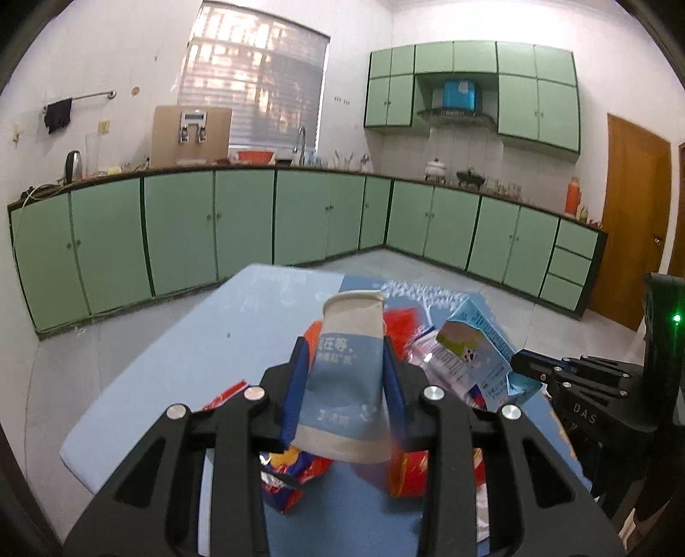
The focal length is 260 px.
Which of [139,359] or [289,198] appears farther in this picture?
[289,198]

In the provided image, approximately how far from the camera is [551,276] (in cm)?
169.2

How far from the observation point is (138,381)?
0.232m

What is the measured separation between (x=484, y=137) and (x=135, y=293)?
10.774 ft

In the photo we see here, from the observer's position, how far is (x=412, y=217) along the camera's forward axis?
2498 mm

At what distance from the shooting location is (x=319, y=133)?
92.10 inches

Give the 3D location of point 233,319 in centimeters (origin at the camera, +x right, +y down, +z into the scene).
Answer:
(-17.6, 6.0, 39.0)

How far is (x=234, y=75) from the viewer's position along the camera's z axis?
1.513 metres

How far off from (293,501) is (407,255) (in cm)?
267.1

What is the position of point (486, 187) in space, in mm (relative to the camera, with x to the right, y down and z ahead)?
(1300, -866, 2065)

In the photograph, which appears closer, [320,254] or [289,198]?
[289,198]

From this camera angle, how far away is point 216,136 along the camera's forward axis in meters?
1.396

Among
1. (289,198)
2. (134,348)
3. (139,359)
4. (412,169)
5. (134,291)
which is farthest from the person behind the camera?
(412,169)

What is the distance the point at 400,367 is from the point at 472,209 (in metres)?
2.347

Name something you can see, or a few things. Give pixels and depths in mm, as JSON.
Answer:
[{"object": "pale blue table", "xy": [163, 377], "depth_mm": 250}]

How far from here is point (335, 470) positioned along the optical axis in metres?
0.186

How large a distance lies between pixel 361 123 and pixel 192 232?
2325 millimetres

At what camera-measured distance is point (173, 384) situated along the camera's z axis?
0.804ft
